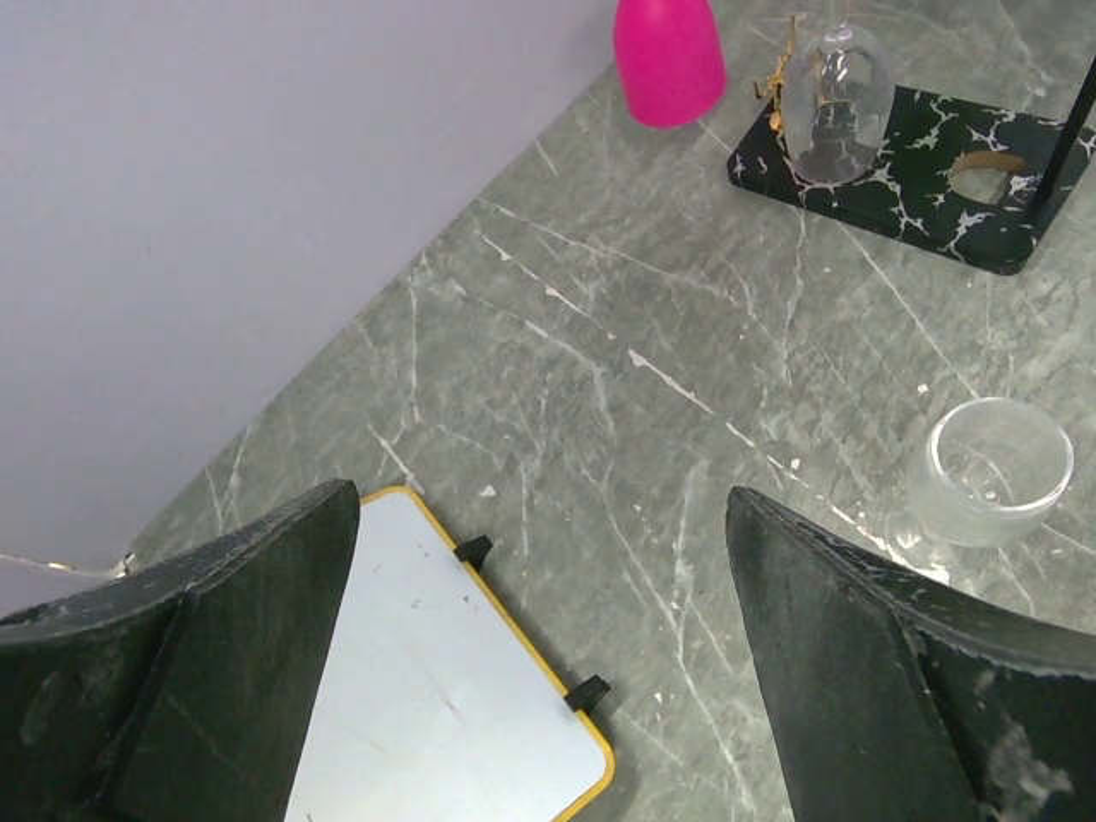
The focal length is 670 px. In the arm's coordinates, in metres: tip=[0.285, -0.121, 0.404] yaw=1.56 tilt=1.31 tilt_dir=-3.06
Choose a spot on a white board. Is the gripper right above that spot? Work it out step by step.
White board: pixel (442, 723)
Spot straight below the gripper: (722, 652)
Offset right in the picture ≈ -0.186 m
Offset up in the picture ≈ -0.049 m
Picture right, in the arm's axes = (cos(yaw), sin(yaw)) = (cos(1.56), sin(1.56)) = (0.011, 1.000)
Picture up, in the arm's axes = (-sin(yaw), cos(yaw)) = (-1.000, 0.011)
Move = offset right × picture right + offset up × picture up = -0.186 × (0.011, 1.000) + (-0.049) × (-1.000, 0.011) = (0.047, -0.187) m
Target = tip + move = (0.285, -0.121) + (0.047, -0.187) = (0.332, -0.308) m
Distance to move = √(0.047² + (-0.187)²) = 0.193 m
Lined up (within 0.02 m)? 0.193 ≥ 0.02, so no
